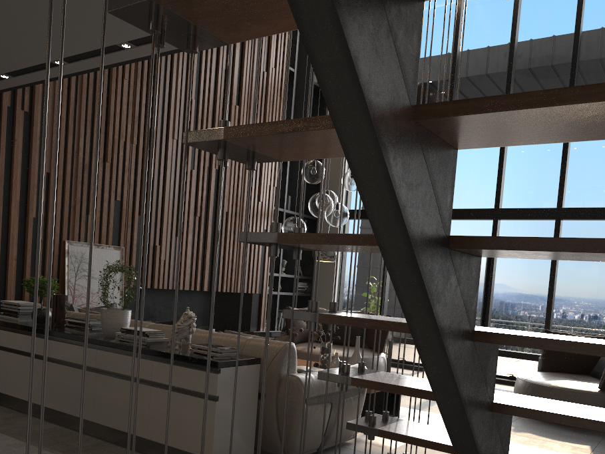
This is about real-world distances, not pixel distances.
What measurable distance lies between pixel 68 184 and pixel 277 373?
11.7ft

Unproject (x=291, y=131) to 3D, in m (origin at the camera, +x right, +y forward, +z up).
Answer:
(-0.02, 1.32, 0.21)

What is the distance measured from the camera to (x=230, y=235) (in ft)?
26.6

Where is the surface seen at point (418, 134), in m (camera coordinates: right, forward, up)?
(0.23, 1.17, 0.18)

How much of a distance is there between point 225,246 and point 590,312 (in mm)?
5038

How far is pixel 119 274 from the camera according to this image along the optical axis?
650 centimetres

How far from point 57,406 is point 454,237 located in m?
3.83

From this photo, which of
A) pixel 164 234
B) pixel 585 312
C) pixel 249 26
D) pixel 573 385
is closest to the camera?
pixel 249 26

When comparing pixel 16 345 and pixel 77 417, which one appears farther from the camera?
pixel 16 345

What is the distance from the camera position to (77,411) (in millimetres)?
4058

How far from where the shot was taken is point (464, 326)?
1443mm

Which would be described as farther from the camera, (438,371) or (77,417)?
(77,417)

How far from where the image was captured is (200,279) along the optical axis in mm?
7631

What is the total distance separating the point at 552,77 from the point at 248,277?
5113 millimetres

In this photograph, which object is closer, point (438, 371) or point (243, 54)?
point (438, 371)

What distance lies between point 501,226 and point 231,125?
414 cm

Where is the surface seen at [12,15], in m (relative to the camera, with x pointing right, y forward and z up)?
(-1.72, 3.70, 1.24)

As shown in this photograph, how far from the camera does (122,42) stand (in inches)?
157

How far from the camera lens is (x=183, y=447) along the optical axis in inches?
135

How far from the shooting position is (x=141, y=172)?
6874mm

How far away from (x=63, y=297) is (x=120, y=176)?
231 centimetres

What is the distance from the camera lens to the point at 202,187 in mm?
7674

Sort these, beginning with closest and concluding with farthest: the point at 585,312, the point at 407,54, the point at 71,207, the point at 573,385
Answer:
the point at 407,54 < the point at 573,385 < the point at 71,207 < the point at 585,312
